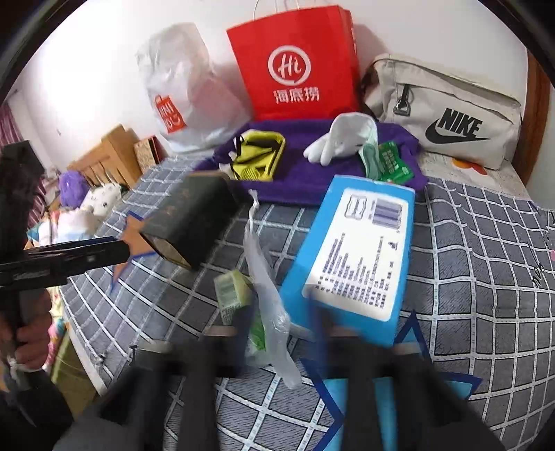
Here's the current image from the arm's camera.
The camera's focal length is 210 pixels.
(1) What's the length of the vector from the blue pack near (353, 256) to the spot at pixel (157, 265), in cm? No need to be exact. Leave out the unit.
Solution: 26
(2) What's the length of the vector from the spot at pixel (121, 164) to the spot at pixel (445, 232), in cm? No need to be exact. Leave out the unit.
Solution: 112
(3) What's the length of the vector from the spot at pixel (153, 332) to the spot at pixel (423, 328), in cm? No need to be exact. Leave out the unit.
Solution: 29
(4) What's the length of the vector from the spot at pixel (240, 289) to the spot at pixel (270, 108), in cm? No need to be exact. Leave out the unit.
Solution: 40
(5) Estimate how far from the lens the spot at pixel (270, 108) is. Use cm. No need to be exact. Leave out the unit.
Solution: 40
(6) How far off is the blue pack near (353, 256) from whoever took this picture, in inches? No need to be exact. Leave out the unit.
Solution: 6
